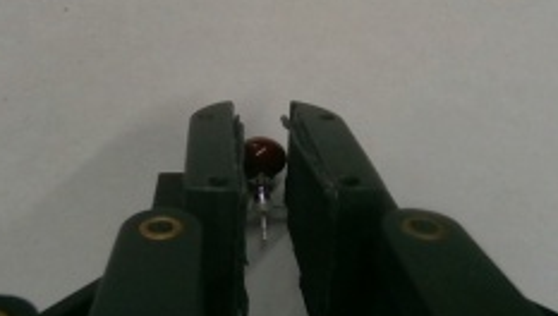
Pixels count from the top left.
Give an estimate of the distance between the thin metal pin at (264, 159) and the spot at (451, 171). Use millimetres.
Straight line: 54 millimetres.
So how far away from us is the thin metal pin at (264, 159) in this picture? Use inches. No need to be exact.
4 inches, roughly.
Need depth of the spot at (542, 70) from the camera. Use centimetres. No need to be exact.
Depth: 15 centimetres.
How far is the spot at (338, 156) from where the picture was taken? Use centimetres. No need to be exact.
About 8 centimetres from the camera.
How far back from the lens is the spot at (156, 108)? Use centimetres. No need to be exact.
Looks like 12 centimetres.
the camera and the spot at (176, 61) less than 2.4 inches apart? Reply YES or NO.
NO
